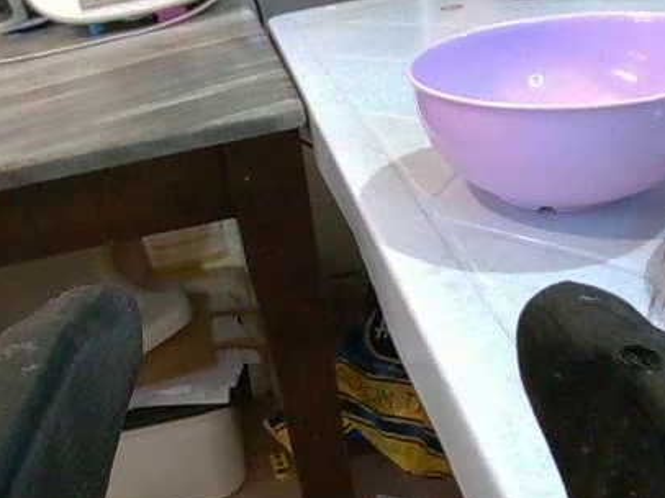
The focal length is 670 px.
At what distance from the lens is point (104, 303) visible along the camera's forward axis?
89 mm

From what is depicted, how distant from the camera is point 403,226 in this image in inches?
12.51

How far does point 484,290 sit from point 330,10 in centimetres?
56.7

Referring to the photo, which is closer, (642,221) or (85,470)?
(85,470)

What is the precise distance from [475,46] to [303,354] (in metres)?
0.369

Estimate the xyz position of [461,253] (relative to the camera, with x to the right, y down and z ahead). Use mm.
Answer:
(55, 2, 291)

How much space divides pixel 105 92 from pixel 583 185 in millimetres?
444

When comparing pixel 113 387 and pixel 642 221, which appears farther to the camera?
pixel 642 221

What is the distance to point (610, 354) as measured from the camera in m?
0.077

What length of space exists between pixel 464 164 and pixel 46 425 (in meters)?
0.258

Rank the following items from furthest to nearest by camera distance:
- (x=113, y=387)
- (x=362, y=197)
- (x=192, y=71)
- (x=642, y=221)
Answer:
(x=192, y=71) → (x=362, y=197) → (x=642, y=221) → (x=113, y=387)

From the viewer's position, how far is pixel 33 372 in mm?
67

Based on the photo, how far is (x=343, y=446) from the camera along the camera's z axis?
73.7cm

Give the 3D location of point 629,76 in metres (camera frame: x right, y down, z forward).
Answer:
(0.143, -0.083, 0.335)

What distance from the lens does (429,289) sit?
272mm

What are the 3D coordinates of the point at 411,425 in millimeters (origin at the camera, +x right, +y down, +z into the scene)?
(105, 234, 883)

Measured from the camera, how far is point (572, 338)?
0.085 m

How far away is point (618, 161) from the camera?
0.864 feet

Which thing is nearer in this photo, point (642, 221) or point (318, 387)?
point (642, 221)

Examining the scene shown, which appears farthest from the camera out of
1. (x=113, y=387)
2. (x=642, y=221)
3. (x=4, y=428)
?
(x=642, y=221)

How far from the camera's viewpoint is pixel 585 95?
0.344 m

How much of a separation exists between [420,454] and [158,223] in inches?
20.59

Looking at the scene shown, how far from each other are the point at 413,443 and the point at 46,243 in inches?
22.00
